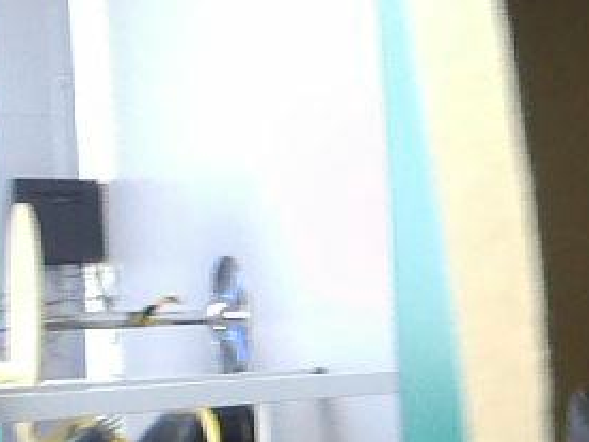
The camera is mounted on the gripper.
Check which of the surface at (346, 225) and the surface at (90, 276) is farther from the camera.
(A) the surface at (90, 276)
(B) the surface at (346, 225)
A
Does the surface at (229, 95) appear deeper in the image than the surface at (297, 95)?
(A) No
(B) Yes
B
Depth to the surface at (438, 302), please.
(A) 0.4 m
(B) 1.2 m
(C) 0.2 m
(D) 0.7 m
D
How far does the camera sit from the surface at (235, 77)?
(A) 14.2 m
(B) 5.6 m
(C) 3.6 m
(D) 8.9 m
C
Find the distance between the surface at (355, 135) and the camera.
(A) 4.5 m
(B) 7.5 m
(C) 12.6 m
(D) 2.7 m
D
